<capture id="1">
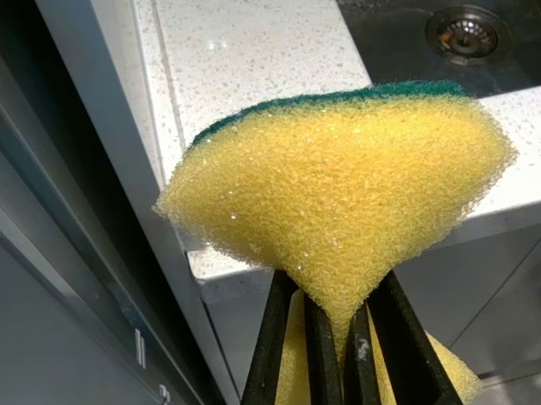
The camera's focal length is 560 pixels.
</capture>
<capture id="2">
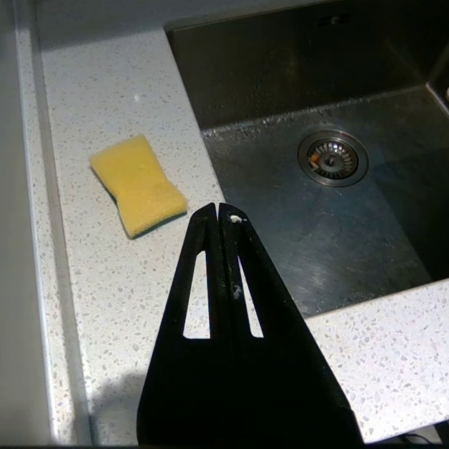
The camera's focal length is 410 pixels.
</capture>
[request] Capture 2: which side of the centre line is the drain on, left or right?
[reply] Right.
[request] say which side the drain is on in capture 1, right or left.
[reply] Right.
